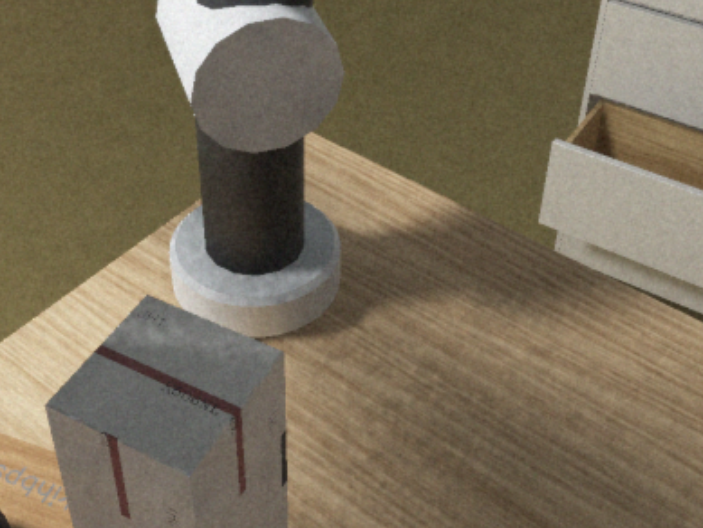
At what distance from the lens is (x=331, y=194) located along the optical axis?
2.648 ft

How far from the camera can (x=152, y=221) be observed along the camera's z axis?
1976mm

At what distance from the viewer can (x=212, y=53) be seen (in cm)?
55.8

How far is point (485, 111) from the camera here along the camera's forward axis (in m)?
2.242

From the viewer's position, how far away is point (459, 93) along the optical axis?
2.286m

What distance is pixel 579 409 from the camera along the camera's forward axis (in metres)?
0.671

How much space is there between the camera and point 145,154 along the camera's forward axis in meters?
2.117

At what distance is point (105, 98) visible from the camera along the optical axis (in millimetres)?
2250
